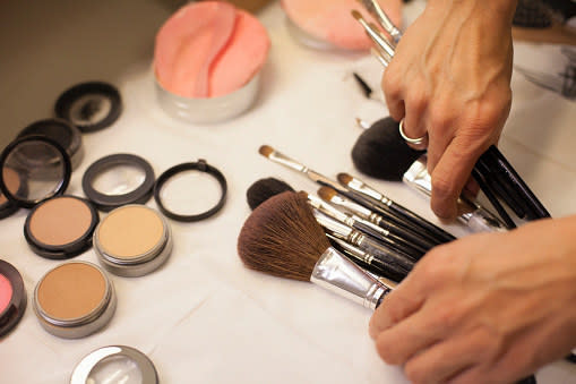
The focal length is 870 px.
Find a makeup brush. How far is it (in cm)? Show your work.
Location: (302, 250)
Endpoints: (249, 216), (381, 300)
Apparent span = √((381 − 249)² + (300 − 216)²) = 156 px
Actual span ≈ 9.2 cm
Distance from the camera = focal length × actual span ÷ apparent span = 870 × 9.2 ÷ 156 = 51.3 cm
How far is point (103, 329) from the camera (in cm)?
50.8
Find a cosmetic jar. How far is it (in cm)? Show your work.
Location: (75, 299)
Endpoints: (35, 312), (113, 288)
Apparent span = √((113 − 35)² + (312 − 288)²) = 82 px
Actual span ≈ 4.7 cm
Distance from the camera = focal length × actual span ÷ apparent span = 870 × 4.7 ÷ 82 = 49.9 cm
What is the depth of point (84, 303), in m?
0.50
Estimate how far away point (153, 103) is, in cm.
62.9
